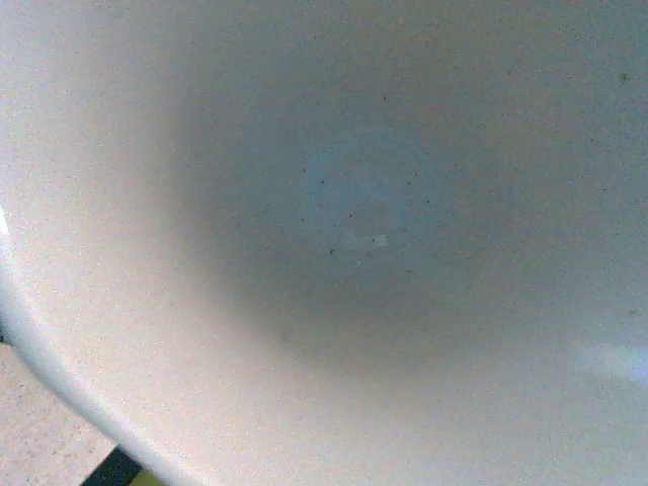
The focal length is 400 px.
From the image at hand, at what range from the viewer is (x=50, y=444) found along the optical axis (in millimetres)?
490

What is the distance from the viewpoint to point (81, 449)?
495mm
